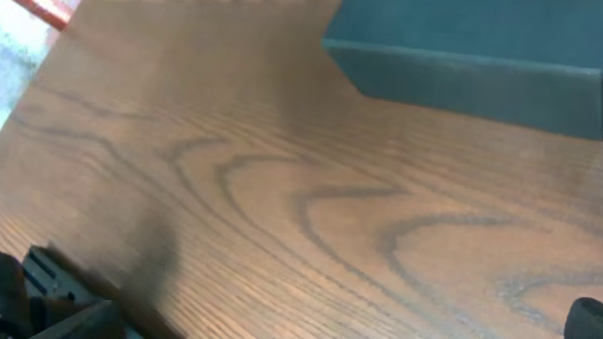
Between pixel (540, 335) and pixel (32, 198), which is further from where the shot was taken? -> Pixel (32, 198).
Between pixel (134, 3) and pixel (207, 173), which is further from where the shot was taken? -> Pixel (134, 3).
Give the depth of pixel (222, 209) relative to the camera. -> About 46.0 centimetres.
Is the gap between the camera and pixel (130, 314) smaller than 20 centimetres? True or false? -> False.
